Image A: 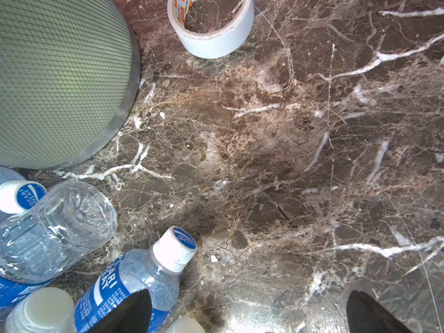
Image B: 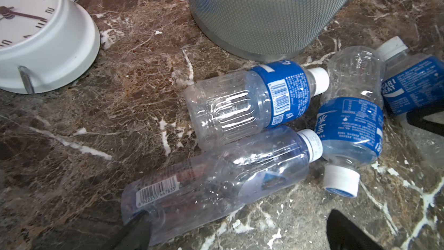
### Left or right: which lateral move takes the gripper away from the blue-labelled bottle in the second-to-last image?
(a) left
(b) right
b

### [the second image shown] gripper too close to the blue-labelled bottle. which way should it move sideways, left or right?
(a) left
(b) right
a

